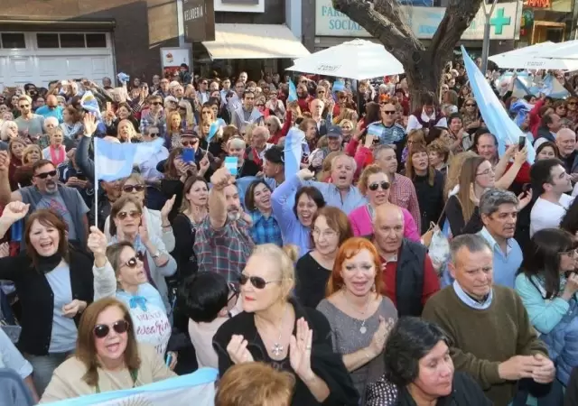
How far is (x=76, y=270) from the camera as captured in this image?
360 cm

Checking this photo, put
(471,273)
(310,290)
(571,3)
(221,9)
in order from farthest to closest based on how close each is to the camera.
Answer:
(571,3) > (221,9) > (310,290) > (471,273)

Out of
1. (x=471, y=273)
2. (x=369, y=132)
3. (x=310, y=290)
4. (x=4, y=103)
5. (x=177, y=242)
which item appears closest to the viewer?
(x=471, y=273)

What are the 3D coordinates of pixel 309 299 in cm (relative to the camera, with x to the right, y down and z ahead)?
(13, 61, 344)

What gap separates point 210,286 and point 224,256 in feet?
3.40

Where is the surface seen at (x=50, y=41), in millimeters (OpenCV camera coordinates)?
(-8089, -5459, 18516)

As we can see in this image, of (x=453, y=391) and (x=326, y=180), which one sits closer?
(x=453, y=391)

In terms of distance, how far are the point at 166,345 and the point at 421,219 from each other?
308 cm

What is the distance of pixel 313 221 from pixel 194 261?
137 centimetres

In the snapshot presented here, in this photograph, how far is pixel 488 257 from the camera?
9.35 ft

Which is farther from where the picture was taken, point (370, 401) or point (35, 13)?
point (35, 13)

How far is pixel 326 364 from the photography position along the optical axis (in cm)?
251

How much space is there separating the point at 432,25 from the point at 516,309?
25.4m

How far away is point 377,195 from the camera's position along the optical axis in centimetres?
431

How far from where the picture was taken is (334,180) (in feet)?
15.9

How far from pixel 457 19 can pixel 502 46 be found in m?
19.8

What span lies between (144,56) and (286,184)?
16518 millimetres

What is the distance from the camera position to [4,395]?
2428 mm

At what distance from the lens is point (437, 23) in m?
26.2

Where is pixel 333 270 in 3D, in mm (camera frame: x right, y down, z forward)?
(253, 381, 3096)

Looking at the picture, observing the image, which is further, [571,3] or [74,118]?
[571,3]

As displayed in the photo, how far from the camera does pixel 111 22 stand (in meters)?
18.7

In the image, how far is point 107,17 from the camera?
18.6 m
